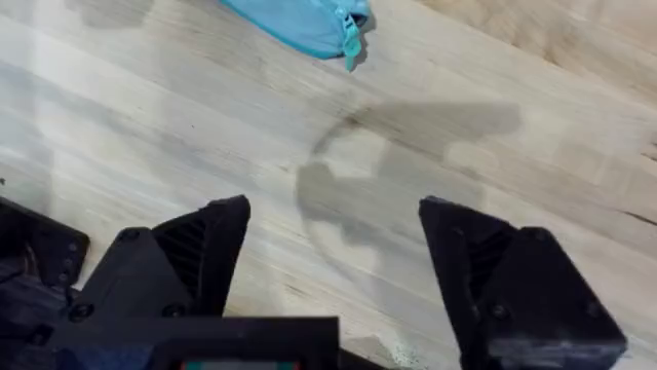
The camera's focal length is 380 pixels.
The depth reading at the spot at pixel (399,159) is 40.3 centimeters.
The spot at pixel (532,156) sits 39.2 centimeters from the camera.
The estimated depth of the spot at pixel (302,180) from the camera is 41.4 centimeters.
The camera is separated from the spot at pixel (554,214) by 40.0 centimeters.
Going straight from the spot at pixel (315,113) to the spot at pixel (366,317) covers 23.9 centimeters.
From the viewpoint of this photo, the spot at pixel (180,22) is 39.6 centimeters away.
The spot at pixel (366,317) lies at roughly 43.4 centimeters from the camera.
